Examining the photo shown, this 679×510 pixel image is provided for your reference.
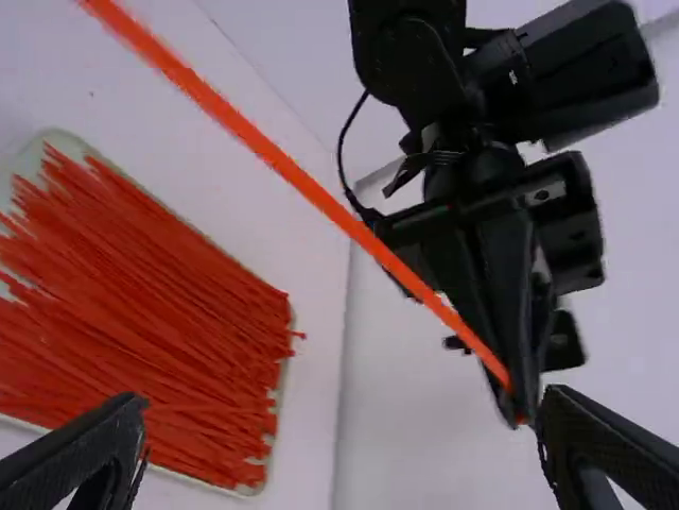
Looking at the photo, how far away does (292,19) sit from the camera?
71.4 centimetres

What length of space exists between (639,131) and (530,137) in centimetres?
55.2

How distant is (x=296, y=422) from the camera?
0.548 m

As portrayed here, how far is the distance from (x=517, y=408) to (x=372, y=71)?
0.565 feet

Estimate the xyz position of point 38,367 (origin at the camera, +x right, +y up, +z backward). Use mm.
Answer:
(-240, -85, -326)

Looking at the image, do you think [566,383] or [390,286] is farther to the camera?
[390,286]

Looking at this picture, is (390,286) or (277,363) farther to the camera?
(390,286)

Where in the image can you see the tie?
[285,165]

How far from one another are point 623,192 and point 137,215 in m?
0.641

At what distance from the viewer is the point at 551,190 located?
17.8 cm

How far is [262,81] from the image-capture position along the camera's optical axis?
79.5 centimetres

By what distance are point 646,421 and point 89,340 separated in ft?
1.794

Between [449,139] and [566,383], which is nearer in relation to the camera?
[449,139]

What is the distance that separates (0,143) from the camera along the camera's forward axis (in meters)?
0.366

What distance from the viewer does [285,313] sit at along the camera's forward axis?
593 mm

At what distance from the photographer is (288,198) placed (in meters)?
0.725

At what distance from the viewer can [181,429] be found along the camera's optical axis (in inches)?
15.80

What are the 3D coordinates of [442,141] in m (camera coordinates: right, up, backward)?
(0.056, 0.065, -0.228)
